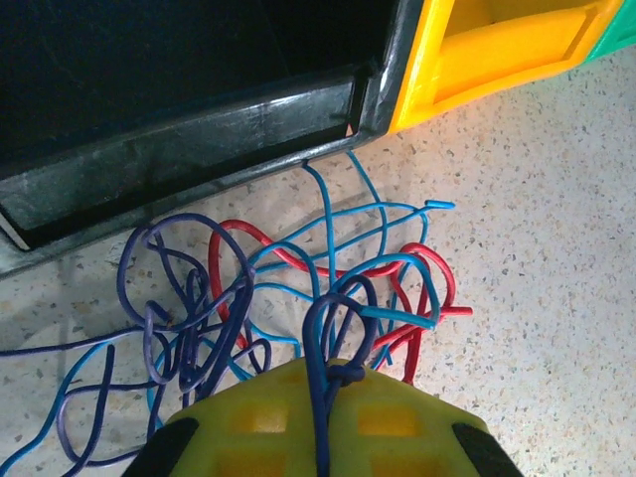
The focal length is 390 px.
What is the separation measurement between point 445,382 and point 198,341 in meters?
0.111

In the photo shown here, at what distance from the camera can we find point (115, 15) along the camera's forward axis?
12.0 cm

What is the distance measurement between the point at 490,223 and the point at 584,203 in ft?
0.264

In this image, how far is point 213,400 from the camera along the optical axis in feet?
0.229

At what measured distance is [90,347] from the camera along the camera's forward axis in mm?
114

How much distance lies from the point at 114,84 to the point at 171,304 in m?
0.071

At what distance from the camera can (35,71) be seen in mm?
111

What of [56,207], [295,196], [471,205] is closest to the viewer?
[56,207]

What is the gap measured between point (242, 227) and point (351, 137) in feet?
0.156

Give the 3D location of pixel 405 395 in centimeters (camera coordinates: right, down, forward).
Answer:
(1.6, 2.9, 7.1)

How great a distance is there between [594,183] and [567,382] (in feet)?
0.383

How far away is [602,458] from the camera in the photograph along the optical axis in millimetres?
216

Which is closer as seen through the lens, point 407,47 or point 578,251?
point 407,47

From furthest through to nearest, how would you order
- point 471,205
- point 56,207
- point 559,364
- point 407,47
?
point 559,364, point 471,205, point 407,47, point 56,207

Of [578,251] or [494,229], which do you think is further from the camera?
[578,251]

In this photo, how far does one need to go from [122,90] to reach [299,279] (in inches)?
3.38

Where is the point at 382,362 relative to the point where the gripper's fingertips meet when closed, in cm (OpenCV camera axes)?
(2.4, 1.5, 6.1)

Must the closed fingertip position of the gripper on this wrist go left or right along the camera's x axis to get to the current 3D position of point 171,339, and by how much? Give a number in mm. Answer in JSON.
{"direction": "left", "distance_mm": 48}

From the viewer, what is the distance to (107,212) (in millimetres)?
89

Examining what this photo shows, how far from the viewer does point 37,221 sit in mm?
81

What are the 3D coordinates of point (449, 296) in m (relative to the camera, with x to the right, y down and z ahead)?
(0.056, 0.025, 0.163)

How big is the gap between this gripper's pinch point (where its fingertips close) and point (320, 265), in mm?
60

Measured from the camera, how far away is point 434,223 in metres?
0.174

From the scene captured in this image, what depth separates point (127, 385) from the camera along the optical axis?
117mm

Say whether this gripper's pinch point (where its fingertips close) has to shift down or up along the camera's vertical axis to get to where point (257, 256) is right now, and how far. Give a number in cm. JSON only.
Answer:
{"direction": "up", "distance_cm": 2.8}

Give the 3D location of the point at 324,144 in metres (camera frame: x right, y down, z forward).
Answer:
(0.002, -0.028, 0.116)

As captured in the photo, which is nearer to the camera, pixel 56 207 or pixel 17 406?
pixel 56 207
